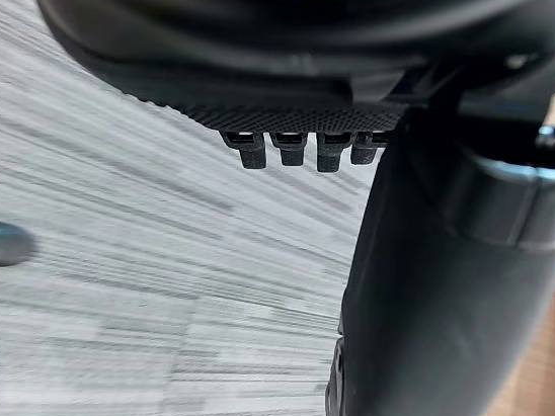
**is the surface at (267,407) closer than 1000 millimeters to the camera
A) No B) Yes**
B

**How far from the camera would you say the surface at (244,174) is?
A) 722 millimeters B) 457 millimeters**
A

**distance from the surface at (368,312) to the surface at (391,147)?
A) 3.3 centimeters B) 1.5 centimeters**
A

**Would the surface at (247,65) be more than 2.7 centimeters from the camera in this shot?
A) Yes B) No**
A

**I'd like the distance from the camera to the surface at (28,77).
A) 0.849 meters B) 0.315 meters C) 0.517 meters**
C

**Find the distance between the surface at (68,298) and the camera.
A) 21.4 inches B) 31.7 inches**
A

